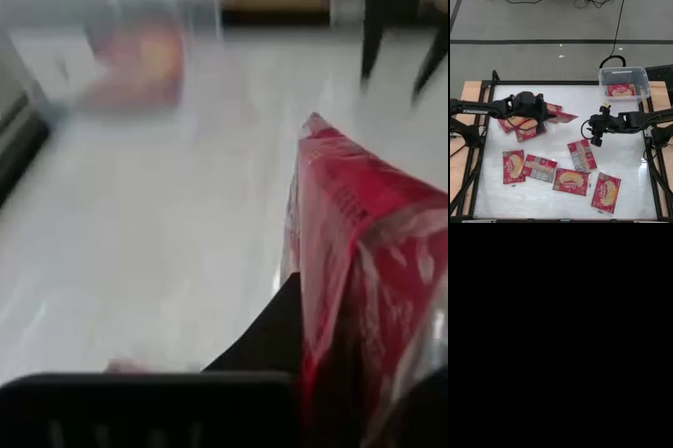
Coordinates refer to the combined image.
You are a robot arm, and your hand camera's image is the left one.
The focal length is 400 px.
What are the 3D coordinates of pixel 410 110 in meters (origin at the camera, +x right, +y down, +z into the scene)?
(0.183, -0.113, 0.375)

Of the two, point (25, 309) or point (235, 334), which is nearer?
point (235, 334)

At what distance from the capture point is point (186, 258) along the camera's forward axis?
304 mm

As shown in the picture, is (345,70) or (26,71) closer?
(26,71)

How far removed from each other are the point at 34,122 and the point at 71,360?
0.25m

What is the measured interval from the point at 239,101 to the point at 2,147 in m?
0.22

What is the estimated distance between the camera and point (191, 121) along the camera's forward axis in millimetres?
410

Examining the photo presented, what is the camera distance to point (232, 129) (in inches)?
15.44

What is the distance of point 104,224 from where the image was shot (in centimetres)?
33.8

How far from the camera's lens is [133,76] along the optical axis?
13.83 inches

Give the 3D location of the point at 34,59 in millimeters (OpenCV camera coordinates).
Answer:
(-147, -130, 342)

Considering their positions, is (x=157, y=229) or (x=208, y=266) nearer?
(x=208, y=266)

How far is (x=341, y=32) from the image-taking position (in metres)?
0.49

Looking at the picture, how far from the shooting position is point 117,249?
12.58 inches

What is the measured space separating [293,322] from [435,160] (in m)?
0.32

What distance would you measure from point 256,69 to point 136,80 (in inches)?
6.28

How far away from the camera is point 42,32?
319 mm
